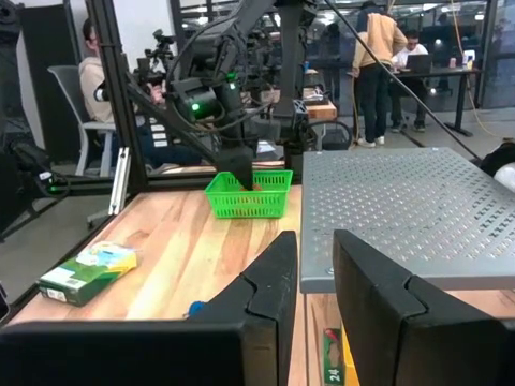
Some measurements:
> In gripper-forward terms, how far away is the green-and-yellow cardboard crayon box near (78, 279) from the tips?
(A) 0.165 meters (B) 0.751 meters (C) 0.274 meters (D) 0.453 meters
C
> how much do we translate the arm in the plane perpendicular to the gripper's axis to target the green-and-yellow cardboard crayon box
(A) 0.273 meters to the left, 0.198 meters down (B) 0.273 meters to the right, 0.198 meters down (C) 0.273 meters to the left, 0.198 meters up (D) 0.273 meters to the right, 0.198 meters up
A
